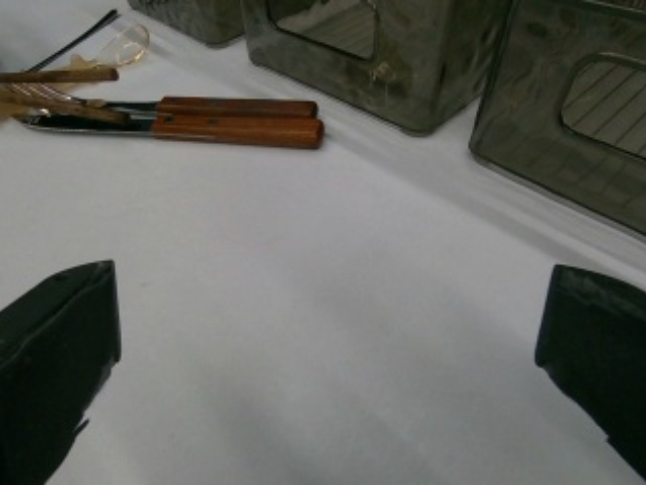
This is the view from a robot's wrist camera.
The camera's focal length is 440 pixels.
The point at 186,423 to the point at 275,73, how far (centimeters)? -> 22.8
The point at 101,243 to the point at 190,223, how far (centimeters)? -> 4.2
The point at 253,233 to the point at 95,457, how far (centimeters)? -> 10.4
how about the point at 186,423, is it farther than 25 centimeters from the camera
Yes or no? -> No.
